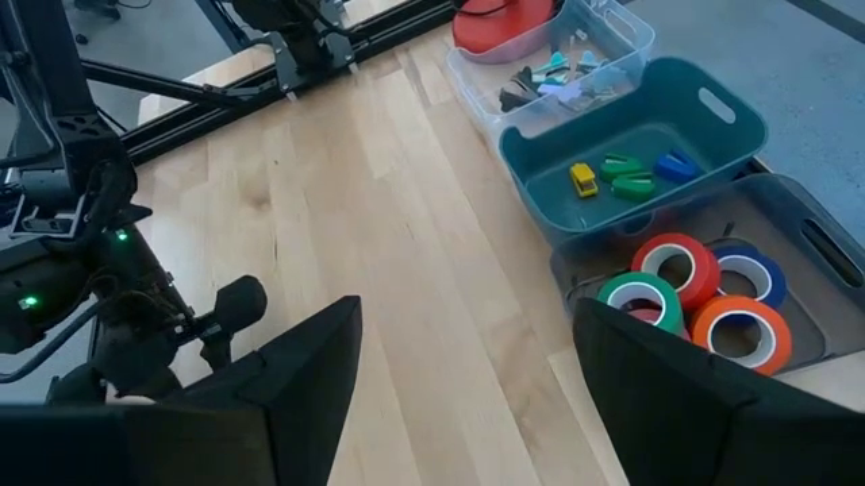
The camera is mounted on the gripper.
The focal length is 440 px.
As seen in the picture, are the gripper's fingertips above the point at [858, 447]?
yes

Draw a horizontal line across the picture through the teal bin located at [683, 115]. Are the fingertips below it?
yes

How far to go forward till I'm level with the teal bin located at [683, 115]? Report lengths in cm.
37.2

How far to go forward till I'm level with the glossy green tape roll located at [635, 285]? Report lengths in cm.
21.9

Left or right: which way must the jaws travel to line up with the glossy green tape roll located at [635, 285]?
right

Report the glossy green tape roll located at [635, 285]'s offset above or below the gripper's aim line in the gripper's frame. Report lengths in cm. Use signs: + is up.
-10.0

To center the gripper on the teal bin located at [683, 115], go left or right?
right

